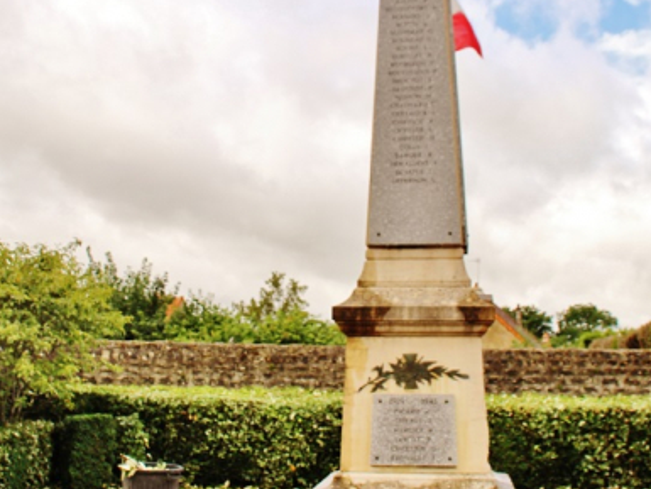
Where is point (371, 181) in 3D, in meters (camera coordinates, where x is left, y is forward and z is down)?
(-0.30, 6.38, -0.41)

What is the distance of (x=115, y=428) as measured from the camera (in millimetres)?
12270

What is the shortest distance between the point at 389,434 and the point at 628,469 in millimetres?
8070

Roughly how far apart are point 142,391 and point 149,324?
677 cm

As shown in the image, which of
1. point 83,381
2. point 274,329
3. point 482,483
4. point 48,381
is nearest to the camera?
point 482,483

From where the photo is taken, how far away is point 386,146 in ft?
21.0

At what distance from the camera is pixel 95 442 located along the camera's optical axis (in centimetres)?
1209

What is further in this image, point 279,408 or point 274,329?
point 274,329

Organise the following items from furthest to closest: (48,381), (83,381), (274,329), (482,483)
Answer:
1. (274,329)
2. (83,381)
3. (48,381)
4. (482,483)

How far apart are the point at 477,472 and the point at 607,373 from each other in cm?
1005

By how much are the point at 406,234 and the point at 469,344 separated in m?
0.81

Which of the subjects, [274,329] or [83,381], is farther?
[274,329]

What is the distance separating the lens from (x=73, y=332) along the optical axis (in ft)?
38.2

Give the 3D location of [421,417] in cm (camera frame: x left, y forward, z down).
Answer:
(-58, 591, 105)

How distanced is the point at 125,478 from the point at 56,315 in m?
2.52

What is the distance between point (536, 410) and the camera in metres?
12.9

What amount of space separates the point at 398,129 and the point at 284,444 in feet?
24.1

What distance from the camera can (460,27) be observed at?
7152 mm

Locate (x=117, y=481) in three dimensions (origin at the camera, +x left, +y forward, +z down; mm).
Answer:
(2686, 12506, 3053)

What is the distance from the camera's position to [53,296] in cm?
1165

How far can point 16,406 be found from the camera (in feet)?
37.3

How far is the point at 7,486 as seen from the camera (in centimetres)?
1041

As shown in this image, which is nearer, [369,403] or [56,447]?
[369,403]
